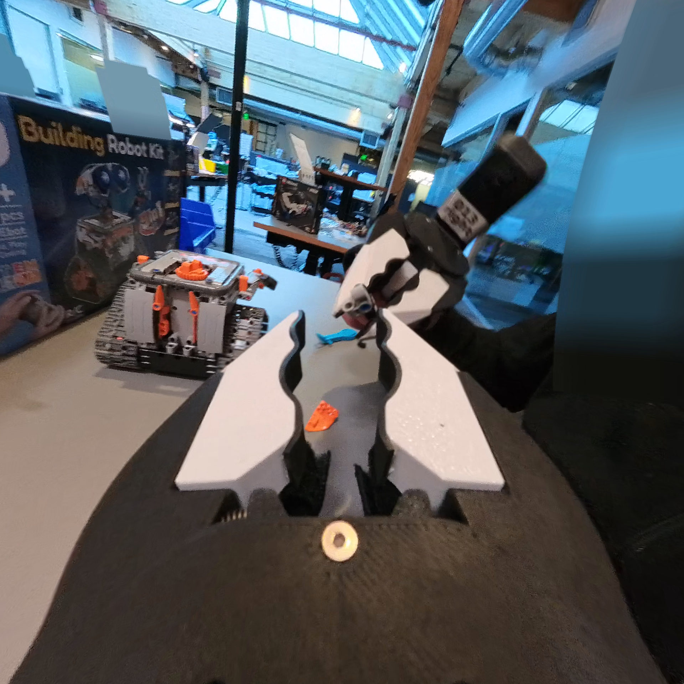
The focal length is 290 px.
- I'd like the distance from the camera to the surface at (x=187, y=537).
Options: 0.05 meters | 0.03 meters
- 0.05 meters
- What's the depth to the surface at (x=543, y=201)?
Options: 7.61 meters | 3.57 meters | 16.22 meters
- 3.57 meters
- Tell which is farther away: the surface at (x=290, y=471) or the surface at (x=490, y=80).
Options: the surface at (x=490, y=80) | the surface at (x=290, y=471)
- the surface at (x=490, y=80)
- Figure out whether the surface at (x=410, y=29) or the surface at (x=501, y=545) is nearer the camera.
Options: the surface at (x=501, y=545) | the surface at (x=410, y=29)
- the surface at (x=501, y=545)
